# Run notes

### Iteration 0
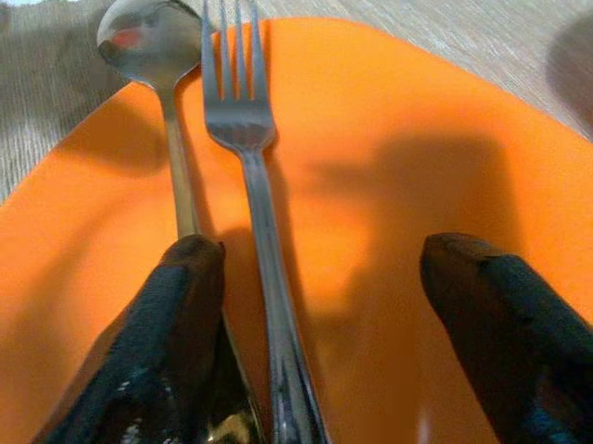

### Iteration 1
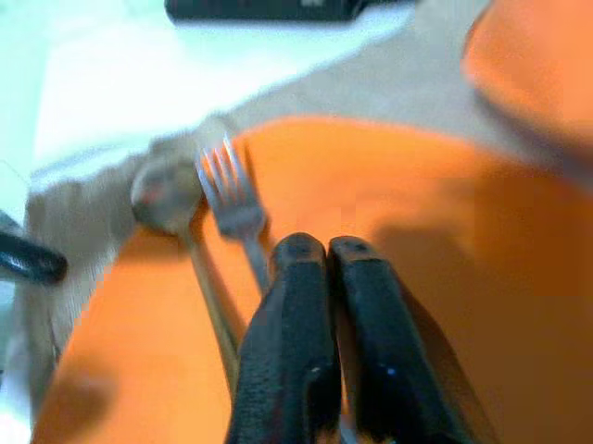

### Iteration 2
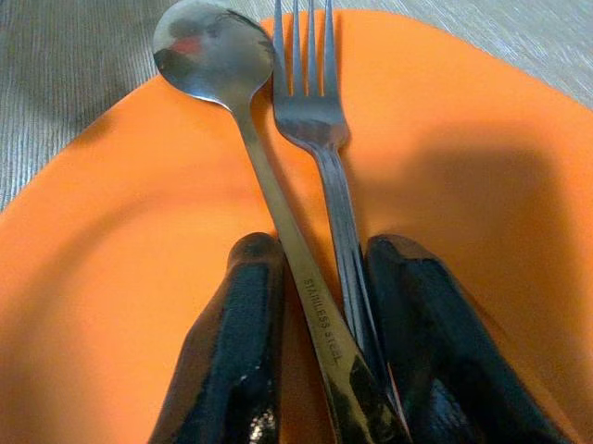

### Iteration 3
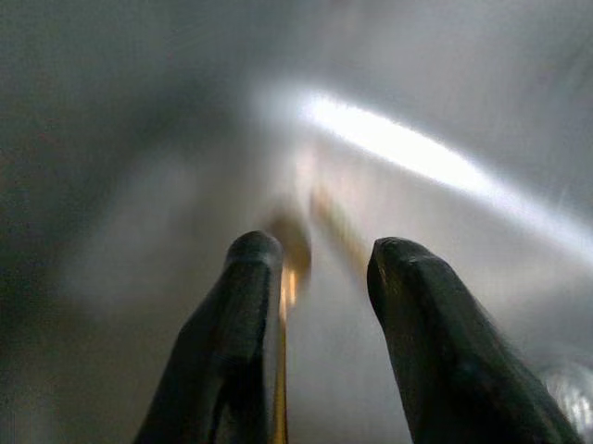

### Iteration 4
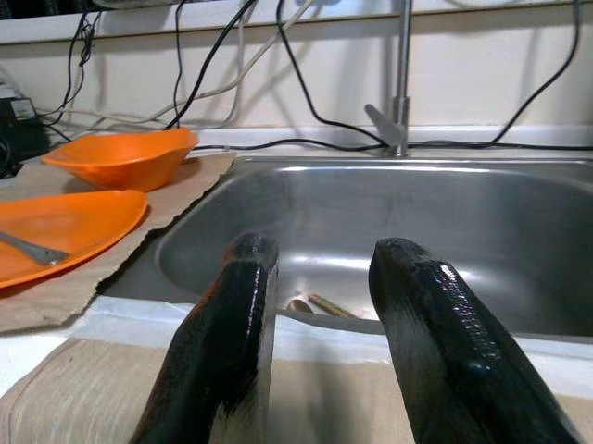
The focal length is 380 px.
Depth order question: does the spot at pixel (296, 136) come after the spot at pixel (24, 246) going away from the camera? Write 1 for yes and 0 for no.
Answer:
1
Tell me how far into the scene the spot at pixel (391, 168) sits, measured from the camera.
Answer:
53.2 cm
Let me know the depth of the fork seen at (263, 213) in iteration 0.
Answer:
11.3 cm
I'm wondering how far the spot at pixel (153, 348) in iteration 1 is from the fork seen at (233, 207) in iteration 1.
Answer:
7.4 cm
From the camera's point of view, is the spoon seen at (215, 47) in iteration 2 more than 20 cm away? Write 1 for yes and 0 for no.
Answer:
0
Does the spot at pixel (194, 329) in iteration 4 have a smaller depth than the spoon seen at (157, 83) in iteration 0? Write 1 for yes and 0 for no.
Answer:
1
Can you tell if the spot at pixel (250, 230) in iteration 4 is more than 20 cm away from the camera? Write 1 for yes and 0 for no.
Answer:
1
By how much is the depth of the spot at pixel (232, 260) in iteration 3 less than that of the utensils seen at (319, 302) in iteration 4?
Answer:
43.4 cm
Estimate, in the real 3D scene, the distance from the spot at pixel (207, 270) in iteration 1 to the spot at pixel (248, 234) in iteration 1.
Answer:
2.5 cm
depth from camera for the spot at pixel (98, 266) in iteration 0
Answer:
10.3 cm
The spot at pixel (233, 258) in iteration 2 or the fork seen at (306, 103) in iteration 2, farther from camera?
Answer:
the fork seen at (306, 103) in iteration 2
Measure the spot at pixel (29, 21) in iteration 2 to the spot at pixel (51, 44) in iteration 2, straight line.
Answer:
1.9 cm
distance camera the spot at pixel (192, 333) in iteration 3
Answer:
6.3 cm
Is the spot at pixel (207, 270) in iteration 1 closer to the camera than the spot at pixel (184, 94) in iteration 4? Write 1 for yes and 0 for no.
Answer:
1
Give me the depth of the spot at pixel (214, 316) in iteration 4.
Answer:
6.6 cm
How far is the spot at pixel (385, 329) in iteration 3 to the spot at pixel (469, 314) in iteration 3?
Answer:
3.1 cm
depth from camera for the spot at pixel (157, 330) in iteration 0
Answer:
6.2 cm
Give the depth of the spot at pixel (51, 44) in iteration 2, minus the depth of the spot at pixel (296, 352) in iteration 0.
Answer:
4.9 cm
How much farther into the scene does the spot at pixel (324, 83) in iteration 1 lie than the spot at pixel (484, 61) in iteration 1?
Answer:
9.2 cm
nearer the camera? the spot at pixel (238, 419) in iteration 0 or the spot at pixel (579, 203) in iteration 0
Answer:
the spot at pixel (238, 419) in iteration 0
